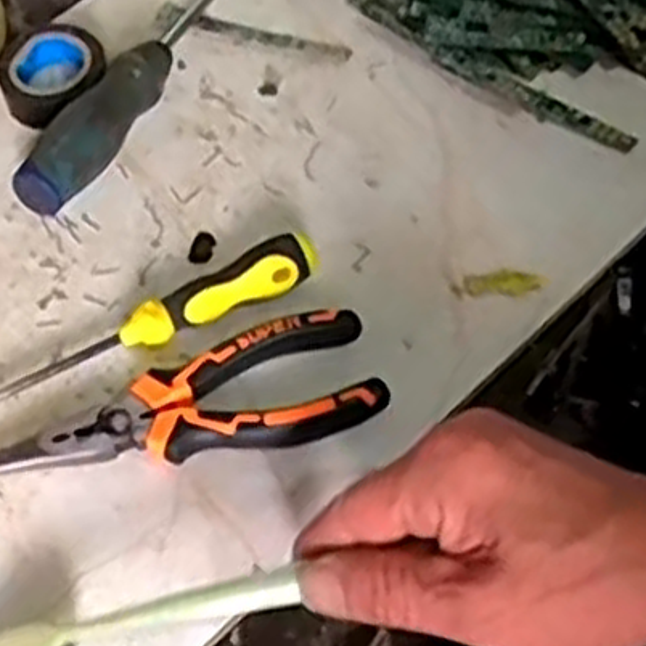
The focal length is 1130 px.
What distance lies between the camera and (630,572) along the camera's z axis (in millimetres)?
318

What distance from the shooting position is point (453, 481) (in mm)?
335

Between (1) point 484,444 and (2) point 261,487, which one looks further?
(2) point 261,487

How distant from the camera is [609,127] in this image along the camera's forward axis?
524mm

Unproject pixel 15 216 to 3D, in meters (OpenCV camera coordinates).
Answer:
(-0.138, -0.048, 0.500)

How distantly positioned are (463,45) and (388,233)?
11.0cm

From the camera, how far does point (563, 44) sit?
0.546 m

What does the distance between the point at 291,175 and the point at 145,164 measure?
6.8 cm

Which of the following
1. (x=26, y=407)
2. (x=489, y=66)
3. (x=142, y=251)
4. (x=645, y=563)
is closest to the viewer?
(x=645, y=563)

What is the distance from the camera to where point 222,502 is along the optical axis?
1.386 feet

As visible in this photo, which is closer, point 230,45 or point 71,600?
point 71,600

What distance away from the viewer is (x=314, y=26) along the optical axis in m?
0.568

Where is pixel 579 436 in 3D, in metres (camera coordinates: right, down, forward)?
(0.201, 0.090, 0.908)

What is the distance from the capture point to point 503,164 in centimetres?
51.8

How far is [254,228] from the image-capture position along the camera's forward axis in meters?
0.497

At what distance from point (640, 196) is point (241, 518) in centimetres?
22.1

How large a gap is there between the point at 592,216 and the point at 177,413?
19.9 centimetres

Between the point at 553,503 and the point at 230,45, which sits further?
the point at 230,45

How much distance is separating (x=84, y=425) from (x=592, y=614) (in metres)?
0.203

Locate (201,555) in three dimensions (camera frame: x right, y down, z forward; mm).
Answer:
(-45, 86, 408)

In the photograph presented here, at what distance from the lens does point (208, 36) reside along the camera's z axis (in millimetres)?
564

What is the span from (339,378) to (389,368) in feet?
0.068

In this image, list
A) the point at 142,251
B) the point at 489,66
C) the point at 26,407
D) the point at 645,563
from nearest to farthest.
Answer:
the point at 645,563, the point at 26,407, the point at 142,251, the point at 489,66
